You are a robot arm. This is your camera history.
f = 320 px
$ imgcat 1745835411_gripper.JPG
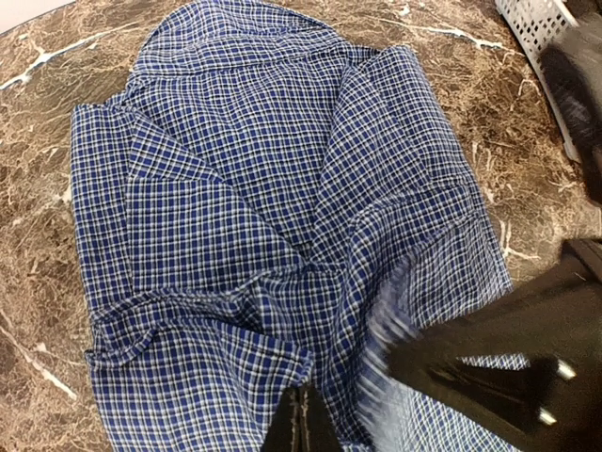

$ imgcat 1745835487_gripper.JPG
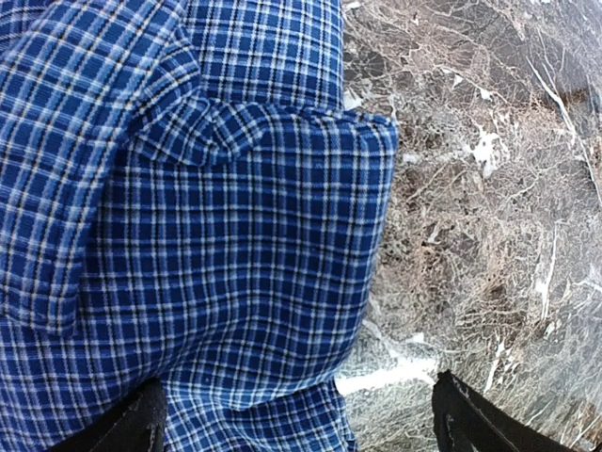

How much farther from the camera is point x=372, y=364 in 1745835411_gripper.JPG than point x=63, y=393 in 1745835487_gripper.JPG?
3.3 in
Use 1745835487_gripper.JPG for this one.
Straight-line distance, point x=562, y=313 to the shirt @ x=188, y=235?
around 11.2 in
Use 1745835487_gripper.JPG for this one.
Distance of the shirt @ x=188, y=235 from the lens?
around 3.4 in
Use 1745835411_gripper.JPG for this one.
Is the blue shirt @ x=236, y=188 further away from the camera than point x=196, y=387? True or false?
true
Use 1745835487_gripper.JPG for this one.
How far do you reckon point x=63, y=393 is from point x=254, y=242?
around 2.7 in
